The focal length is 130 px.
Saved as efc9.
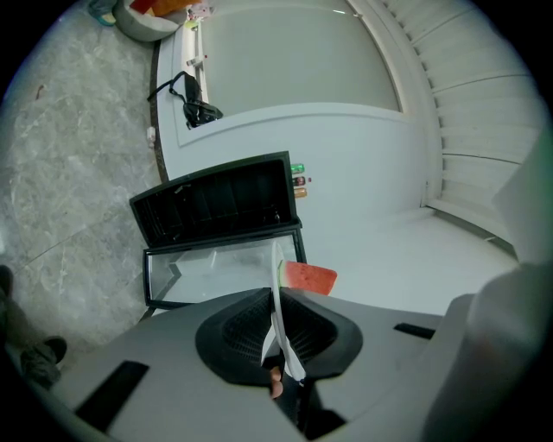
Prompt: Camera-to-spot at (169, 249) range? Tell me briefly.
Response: It's about 65.7 cm away.

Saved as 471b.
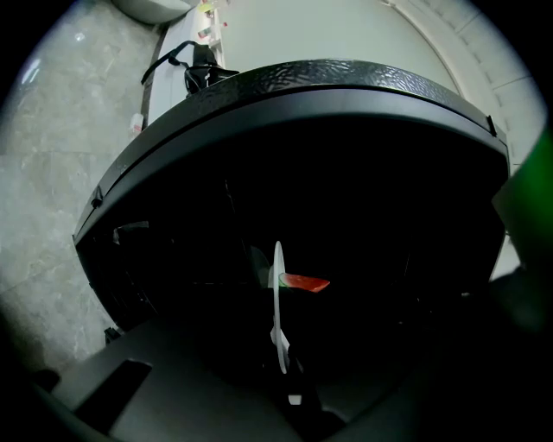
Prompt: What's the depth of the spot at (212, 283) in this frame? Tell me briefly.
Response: 45.9 cm, roughly.

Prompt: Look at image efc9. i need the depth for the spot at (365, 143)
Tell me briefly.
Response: About 83.4 cm from the camera.

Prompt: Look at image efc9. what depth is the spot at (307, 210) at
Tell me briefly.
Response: 96.3 cm, roughly.

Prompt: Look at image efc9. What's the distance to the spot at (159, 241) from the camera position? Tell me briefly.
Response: Roughly 73.3 cm.

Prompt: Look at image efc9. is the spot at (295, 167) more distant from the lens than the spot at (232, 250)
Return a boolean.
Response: False

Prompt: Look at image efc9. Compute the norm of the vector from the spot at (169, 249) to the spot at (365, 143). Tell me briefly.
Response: My estimate is 158.9 cm.

